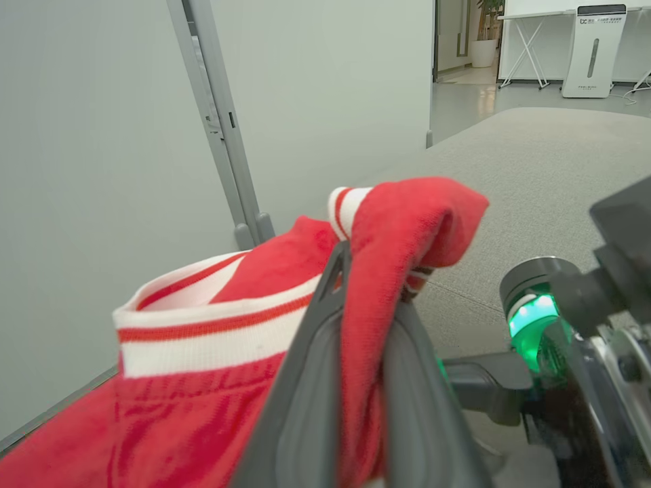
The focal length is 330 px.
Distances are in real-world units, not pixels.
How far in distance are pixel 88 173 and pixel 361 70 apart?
79.6cm

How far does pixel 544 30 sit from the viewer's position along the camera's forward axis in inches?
114.61

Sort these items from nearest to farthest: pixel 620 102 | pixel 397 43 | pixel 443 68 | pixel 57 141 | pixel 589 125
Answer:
pixel 57 141 → pixel 589 125 → pixel 397 43 → pixel 620 102 → pixel 443 68

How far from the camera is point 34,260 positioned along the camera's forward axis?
57.2cm

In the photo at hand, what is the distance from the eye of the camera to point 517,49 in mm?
3205

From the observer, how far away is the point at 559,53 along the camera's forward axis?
2.910 meters

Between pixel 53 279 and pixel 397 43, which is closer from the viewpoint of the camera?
pixel 53 279

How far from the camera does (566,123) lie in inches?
33.20

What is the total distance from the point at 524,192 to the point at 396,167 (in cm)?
28.3

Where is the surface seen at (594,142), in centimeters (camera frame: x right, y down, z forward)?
(61.9, -23.4, 69.8)

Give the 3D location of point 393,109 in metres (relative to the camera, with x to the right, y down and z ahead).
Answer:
(0.252, -0.497, 1.190)

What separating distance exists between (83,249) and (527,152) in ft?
2.950

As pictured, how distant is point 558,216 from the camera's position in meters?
0.462

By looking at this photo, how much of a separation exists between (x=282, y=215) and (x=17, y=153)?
1.838ft

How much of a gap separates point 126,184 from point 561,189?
783mm

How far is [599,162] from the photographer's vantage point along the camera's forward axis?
0.608m

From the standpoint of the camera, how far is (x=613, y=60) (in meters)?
2.376

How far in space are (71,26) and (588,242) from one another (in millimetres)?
828

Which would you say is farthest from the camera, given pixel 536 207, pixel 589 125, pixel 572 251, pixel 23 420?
pixel 589 125

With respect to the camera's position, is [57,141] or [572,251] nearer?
[572,251]

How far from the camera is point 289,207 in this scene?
3.149ft

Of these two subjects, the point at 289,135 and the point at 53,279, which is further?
the point at 289,135

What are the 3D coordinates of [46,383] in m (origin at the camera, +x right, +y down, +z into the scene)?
(-0.518, 0.261, 0.635)
